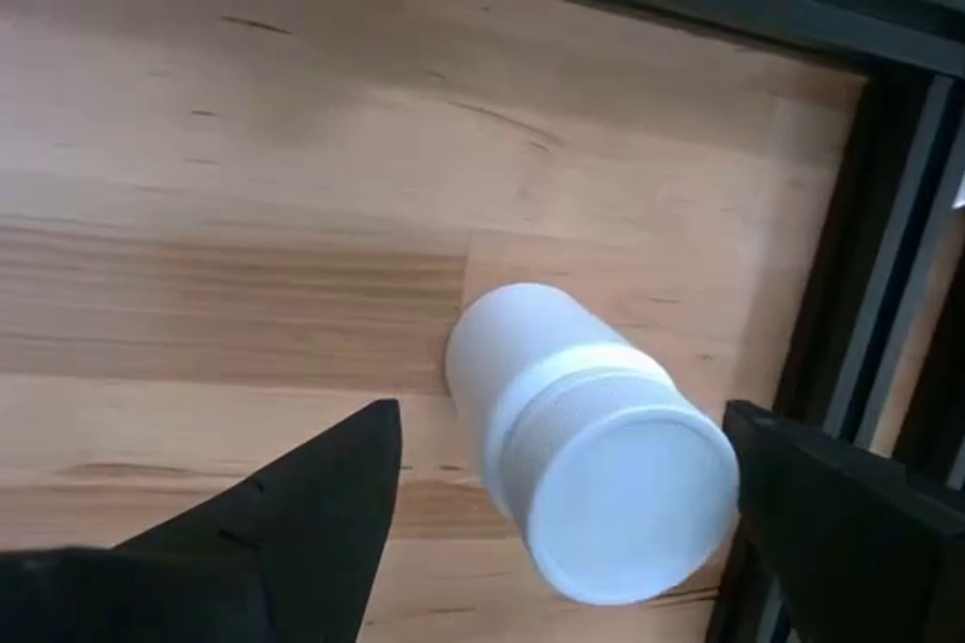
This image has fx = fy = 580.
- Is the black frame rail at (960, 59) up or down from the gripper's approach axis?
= up
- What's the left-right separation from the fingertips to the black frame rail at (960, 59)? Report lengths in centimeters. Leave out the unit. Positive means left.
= -10.5
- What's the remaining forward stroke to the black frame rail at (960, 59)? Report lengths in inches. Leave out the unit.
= 2.7
